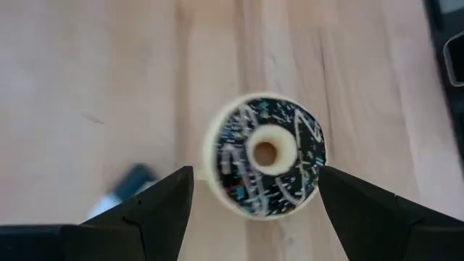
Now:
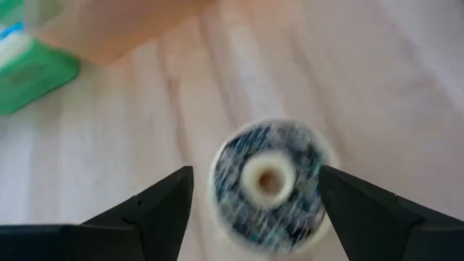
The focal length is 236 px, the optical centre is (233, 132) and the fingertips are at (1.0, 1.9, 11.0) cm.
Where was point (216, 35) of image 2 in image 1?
out of view
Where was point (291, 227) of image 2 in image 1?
[275, 197]
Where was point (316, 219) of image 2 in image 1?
[302, 198]
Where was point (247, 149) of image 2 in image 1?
[261, 116]
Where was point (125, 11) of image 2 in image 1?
out of view
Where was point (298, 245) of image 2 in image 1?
[276, 214]
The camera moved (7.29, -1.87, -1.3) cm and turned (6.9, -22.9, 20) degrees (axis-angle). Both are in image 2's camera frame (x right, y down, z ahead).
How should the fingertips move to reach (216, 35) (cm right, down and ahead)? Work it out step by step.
Same point in image 1: out of view, so can't triangulate
Depth by eye ≈ 22.1 cm
Right of the camera ≈ -1.7 cm
Down from the camera ≈ -9.2 cm
Offset = (right, down, depth) - fingertips = (-1.7, -9.2, 22.1) - (1.0, 1.9, 11.0) = (-2.7, -11.1, 11.1) cm
Between the fingers? no
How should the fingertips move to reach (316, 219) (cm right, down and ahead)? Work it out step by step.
Same point in image 1: (302, 198)
Lens distortion: small
Corrected for the turn = (302, 198) rotated by (-6.9, 22.9, -20) degrees = (463, 195)
Shift in x = 463 - 316 = 147 px
Pixels from centre = 463 - 233 = 230 px
Depth = (focal length * move right - pixels from centre * move ahead) / shift = (236 * 7.29 - 230 * (-1.3)) / 147 = (1720.44 - (-299)) / 147 = 2019.44 / 147 = 13.7 cm
Right of the camera = (x - centre x) * depth / focal length = (316 - 233) * 13.7 / 236 = 4.8 cm
Down from the camera = (y - centre y) * depth / focal length = (219 - 132) * 13.7 / 236 = 5.1 cm
Offset = (right, down, depth) - fingertips = (4.8, 5.1, 13.7) - (1.0, 1.9, 11.0) = (3.8, 3.2, 2.7) cm
Between the fingers? no
